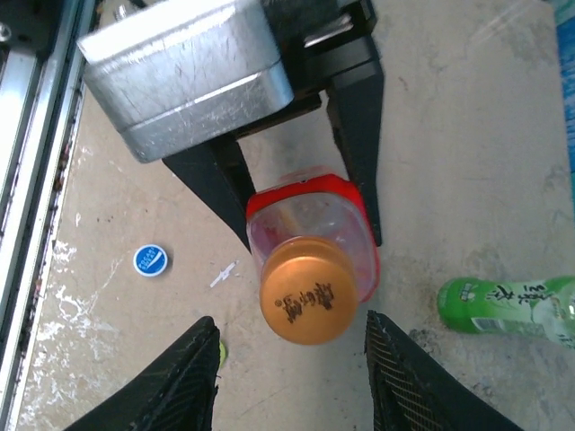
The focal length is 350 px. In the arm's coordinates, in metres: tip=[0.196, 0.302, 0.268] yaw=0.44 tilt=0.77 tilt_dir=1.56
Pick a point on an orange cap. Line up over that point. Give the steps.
Orange cap: at (307, 301)
Spot straight below the gripper: (284, 330)
Offset right in the picture ≈ 0.005 m
Offset up in the picture ≈ 0.009 m
Picture right, in the arm's axes = (cos(yaw), sin(yaw)) = (cos(0.44), sin(0.44)) = (0.905, 0.426)
Picture up, in the arm's axes = (-sin(yaw), cos(yaw)) = (-0.426, 0.905)
Move = offset right · picture right + offset up · picture up = 0.005 · (0.905, 0.426) + 0.009 · (-0.426, 0.905) = (0.001, 0.010) m
Goal = tip + move = (0.196, 0.302) + (0.001, 0.010) = (0.197, 0.312) m
Length of the move = √(0.001² + 0.010²) = 0.010 m
Lined up before the move (within 0.02 m)? 0.010 < 0.02, so yes
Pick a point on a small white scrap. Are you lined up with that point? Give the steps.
Small white scrap: at (223, 274)
Spot straight below the gripper: (284, 330)
Offset right in the picture ≈ 0.033 m (measured parallel to the ground, though from here the point appears left of the landing spot)
Offset up in the picture ≈ 0.022 m
Picture right, in the arm's axes = (cos(yaw), sin(yaw)) = (cos(0.44), sin(0.44)) = (0.905, 0.426)
Picture up, in the arm's axes = (-sin(yaw), cos(yaw)) = (-0.426, 0.905)
Move = offset right · picture right + offset up · picture up = 0.033 · (0.905, 0.426) + 0.022 · (-0.426, 0.905) = (0.020, 0.034) m
Goal = tip + move = (0.196, 0.302) + (0.020, 0.034) = (0.216, 0.336) m
Length of the move = √(0.020² + 0.034²) = 0.039 m
Lined up (within 0.02 m)? 0.039 ≥ 0.02, so no
